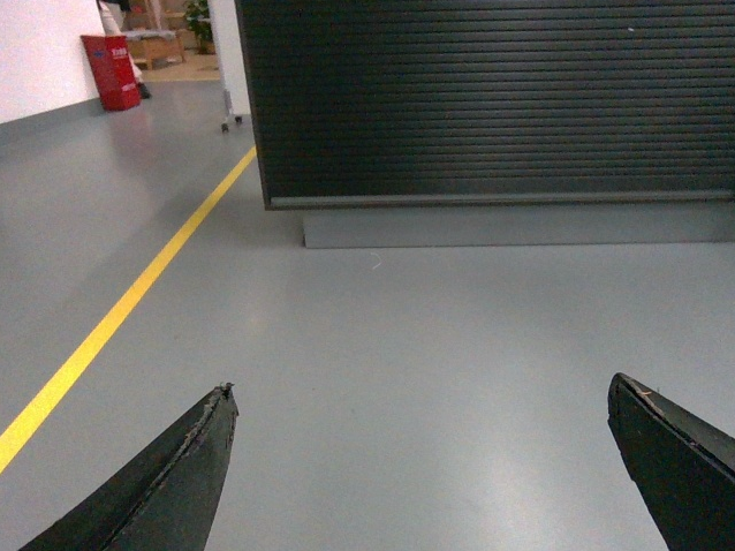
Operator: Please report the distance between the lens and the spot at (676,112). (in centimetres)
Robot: 118.4 cm
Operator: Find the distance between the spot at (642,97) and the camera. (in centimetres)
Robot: 116.9 cm
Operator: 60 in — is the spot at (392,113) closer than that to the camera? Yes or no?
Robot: Yes
